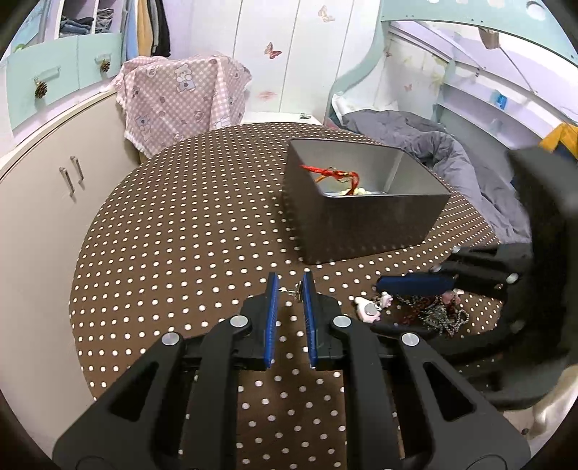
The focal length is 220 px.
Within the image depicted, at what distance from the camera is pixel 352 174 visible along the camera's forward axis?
7.28 inches

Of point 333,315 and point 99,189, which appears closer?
point 333,315

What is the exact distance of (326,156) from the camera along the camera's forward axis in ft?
0.714

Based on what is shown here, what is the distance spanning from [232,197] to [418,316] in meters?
0.210

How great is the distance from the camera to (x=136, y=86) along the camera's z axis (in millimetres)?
653

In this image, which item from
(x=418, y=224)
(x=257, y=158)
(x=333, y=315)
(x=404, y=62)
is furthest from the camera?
(x=404, y=62)

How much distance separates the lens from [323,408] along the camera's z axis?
0.097 meters

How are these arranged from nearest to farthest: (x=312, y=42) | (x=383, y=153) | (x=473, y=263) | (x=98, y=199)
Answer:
(x=473, y=263) < (x=383, y=153) < (x=98, y=199) < (x=312, y=42)

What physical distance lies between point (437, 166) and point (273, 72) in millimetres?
1254

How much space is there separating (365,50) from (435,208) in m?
1.787

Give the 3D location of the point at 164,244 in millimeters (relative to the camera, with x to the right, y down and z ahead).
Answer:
(-108, 18, 170)

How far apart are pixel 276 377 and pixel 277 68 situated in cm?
171.7

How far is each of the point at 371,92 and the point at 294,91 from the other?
64.9 centimetres

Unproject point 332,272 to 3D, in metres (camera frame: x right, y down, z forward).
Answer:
(0.035, 0.039, 0.176)

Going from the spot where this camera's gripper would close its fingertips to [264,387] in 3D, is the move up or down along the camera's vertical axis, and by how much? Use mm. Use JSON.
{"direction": "down", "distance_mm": 61}

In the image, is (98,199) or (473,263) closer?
(473,263)

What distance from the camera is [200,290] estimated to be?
14.7 centimetres

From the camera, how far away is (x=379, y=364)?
0.179ft

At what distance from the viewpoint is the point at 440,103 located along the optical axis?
156.6 cm

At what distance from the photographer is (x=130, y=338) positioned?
0.107 metres

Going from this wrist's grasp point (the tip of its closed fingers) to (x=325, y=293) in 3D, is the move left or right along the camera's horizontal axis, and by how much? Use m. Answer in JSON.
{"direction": "right", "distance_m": 0.027}

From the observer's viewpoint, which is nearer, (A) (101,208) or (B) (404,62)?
(A) (101,208)

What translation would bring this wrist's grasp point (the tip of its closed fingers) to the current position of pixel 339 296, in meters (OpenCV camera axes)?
(0.037, 0.020, 0.029)

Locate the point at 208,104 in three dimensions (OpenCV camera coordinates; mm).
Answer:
(-343, -501, 802)

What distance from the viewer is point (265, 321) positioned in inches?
3.21

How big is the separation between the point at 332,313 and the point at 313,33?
5.809 ft

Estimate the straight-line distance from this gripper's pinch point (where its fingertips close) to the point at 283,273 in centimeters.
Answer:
3.9
